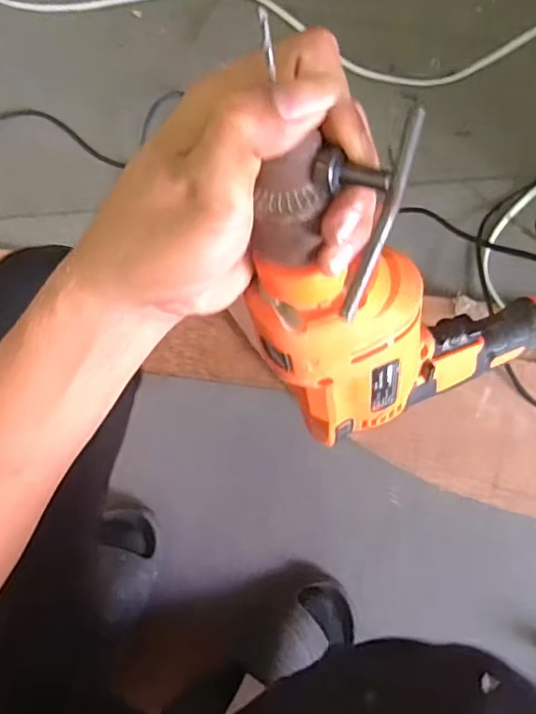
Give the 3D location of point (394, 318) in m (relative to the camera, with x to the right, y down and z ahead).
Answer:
(0.062, -0.019, 0.285)

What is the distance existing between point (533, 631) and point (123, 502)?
498mm

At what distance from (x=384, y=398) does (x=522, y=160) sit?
0.514m

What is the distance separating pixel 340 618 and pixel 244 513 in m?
0.158

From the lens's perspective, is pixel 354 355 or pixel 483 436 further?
pixel 483 436

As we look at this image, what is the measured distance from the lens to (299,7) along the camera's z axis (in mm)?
756

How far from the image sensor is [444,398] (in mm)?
680

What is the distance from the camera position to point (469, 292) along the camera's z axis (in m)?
0.710

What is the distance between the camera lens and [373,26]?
0.737 metres

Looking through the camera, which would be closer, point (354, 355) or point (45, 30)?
point (354, 355)

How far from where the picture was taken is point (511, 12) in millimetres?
710

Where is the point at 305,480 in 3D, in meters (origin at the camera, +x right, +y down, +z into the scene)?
(0.045, 0.148, 0.724)

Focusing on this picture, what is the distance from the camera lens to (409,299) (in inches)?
11.36

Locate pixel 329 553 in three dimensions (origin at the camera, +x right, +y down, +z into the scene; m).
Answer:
(0.073, 0.231, 0.718)

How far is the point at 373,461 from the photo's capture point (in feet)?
2.307

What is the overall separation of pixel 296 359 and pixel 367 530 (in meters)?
0.481

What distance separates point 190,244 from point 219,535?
0.580 m

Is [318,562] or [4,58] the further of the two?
[4,58]

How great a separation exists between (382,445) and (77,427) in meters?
0.469

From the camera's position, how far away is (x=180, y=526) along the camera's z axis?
0.735m

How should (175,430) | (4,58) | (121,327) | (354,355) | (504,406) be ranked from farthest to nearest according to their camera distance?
(4,58)
(175,430)
(504,406)
(354,355)
(121,327)

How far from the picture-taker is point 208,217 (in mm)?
209

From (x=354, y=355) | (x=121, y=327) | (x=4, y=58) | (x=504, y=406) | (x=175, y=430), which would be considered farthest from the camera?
(x=4, y=58)
